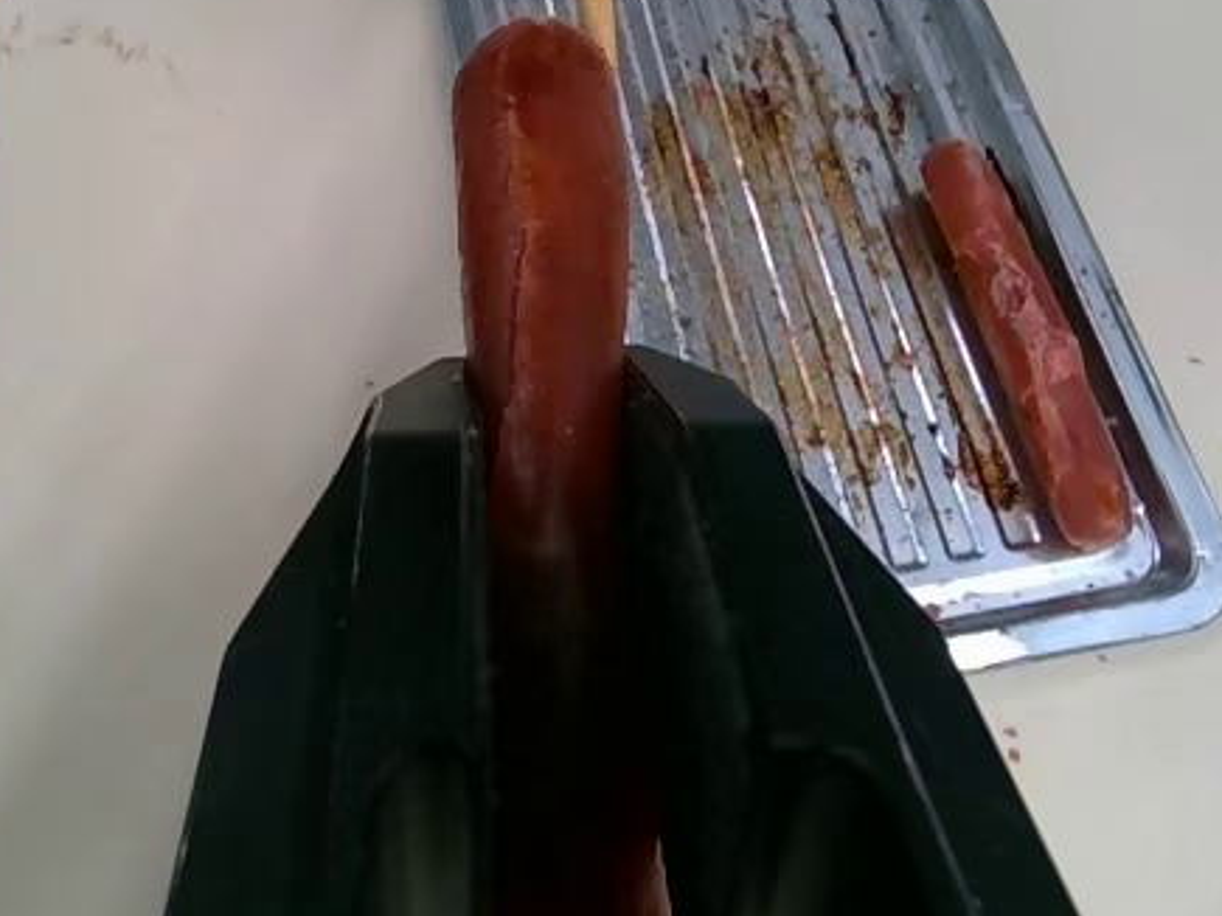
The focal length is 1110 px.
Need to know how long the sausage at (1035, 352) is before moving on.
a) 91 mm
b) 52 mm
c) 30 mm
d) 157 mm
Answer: a) 91 mm
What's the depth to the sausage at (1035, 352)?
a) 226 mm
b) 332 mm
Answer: a) 226 mm
